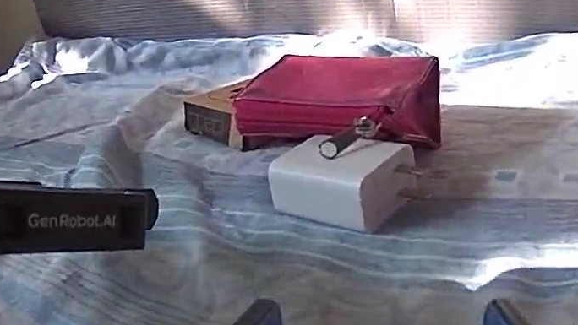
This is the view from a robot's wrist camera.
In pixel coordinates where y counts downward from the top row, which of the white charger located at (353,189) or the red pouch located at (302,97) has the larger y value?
The white charger

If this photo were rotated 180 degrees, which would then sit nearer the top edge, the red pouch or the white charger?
The white charger

